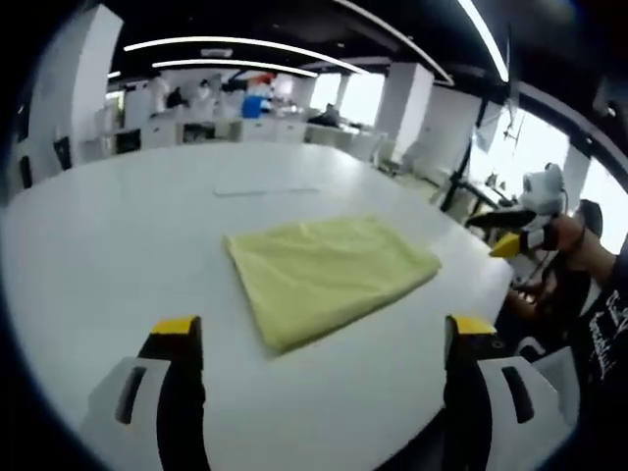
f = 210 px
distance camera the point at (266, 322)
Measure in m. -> 0.23 m.
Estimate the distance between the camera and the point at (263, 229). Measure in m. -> 0.38 m.
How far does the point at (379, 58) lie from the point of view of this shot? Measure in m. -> 3.76 m.
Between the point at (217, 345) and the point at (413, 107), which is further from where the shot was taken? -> The point at (413, 107).
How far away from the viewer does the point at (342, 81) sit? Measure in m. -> 5.20 m.
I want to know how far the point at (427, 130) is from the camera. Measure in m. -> 4.25 m.
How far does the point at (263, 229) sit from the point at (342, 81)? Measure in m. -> 6.66 m.
